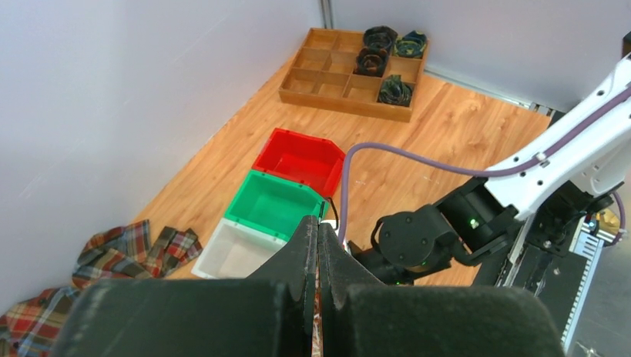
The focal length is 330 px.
**Question:** Need the camera-distance difference: the spot at pixel (538, 101) minus the spot at pixel (130, 175). In inches, please.
**Answer:** 4.4 in.

**Question:** Need the camera-distance difference: the spot at pixel (312, 52) minus the spot at pixel (191, 339). In inches, please.
**Answer:** 36.5 in.

**Question:** Need the camera-distance difference: the spot at pixel (352, 27) minus the spot at pixel (367, 171). In inches, please.
**Answer:** 10.2 in.

**Question:** From the camera's point of view, is the spot at pixel (587, 148) more than 30 in away? Return a boolean.
**Answer:** False

**Question:** Length of the straight line joining the spot at pixel (587, 148) and the spot at pixel (130, 175) in inches?
**Answer:** 31.3 in.

